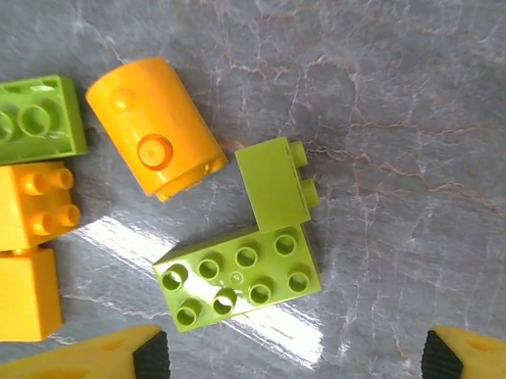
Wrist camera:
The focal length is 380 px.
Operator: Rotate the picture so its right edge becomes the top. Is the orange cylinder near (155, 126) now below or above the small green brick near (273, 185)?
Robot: Below
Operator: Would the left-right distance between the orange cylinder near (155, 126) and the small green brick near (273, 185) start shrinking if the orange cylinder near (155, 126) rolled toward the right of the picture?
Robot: Yes
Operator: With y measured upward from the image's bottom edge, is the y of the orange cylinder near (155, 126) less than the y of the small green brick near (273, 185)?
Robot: No
